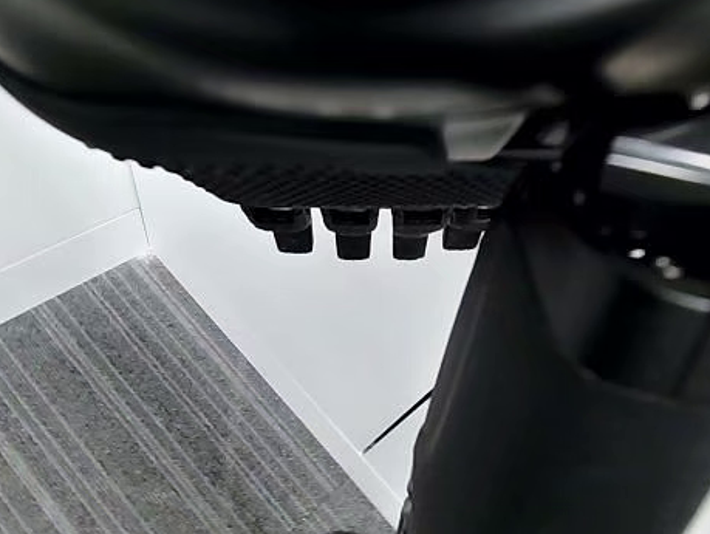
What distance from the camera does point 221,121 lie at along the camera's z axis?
0.055 meters

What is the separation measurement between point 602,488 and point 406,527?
3.7 cm

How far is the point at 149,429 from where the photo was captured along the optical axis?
23.48 inches

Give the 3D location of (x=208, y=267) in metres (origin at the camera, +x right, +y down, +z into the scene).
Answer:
(-0.181, 0.002, 0.582)

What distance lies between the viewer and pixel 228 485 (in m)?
0.582

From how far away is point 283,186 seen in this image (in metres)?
0.071

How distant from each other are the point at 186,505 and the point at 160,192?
383 millimetres

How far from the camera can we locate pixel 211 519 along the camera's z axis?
0.555 metres

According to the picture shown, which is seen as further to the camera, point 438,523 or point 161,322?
point 161,322

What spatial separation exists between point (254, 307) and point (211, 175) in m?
0.480

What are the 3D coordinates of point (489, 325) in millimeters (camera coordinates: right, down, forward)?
(17, 7, 56)

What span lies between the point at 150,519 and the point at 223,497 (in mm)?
86

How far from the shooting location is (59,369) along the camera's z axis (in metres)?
0.612

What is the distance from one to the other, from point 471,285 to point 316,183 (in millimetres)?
26

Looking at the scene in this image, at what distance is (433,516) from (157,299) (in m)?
0.706

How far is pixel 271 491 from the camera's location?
0.590m

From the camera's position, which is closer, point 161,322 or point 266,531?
point 266,531

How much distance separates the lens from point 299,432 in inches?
25.22

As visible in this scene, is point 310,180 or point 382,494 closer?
point 310,180

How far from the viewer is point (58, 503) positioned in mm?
528

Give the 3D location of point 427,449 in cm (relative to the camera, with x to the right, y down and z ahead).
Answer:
(1.1, 2.8, 6.6)

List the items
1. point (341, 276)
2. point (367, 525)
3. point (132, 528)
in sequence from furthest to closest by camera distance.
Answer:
point (367, 525)
point (132, 528)
point (341, 276)

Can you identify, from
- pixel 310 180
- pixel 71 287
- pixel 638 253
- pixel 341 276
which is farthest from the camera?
pixel 71 287
